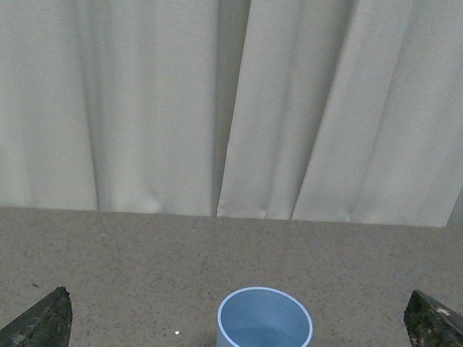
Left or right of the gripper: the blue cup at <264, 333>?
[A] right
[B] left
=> A
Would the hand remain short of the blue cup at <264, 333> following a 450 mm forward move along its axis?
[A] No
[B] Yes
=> A
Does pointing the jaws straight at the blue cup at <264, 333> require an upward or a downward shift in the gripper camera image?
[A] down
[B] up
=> A
